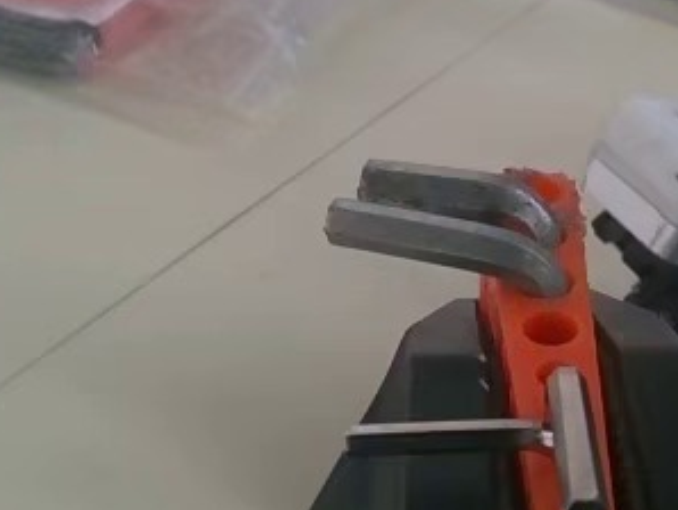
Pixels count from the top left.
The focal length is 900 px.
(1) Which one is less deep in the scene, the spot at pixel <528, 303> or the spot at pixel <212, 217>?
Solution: spot at pixel <528, 303>
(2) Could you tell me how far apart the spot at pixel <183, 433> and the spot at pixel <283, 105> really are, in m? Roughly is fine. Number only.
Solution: 0.23
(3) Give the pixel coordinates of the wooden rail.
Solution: No wooden rail in this image.
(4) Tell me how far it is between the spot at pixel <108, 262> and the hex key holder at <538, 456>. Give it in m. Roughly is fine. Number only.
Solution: 0.32
